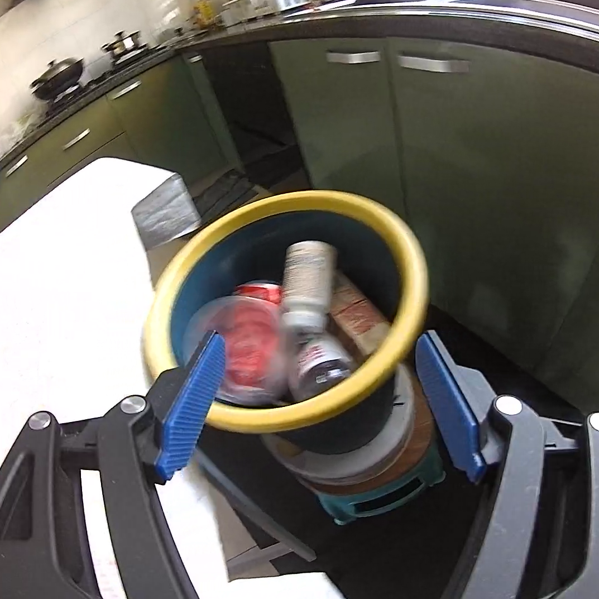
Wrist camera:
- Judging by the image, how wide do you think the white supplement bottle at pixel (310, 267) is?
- about 1.8 inches
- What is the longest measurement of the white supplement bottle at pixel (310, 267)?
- about 3.6 inches
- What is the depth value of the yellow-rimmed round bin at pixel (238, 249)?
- about 13.9 inches
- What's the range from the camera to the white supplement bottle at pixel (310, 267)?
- about 12.9 inches
